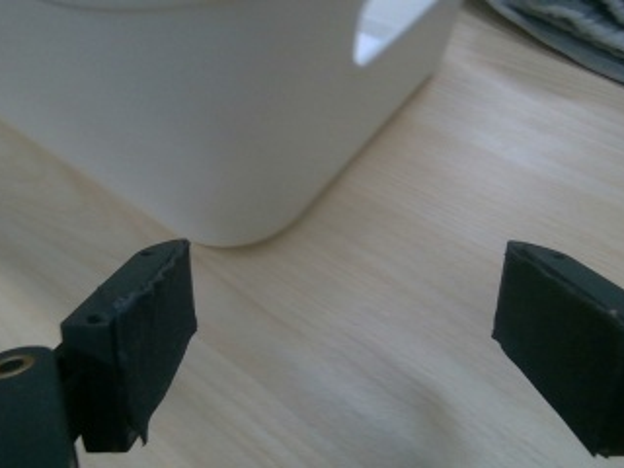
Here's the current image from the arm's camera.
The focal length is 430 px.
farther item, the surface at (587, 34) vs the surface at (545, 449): surface at (587, 34)
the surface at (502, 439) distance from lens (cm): 12.0
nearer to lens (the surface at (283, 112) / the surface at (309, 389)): surface at (283, 112)
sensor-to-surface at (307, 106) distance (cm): 11.2
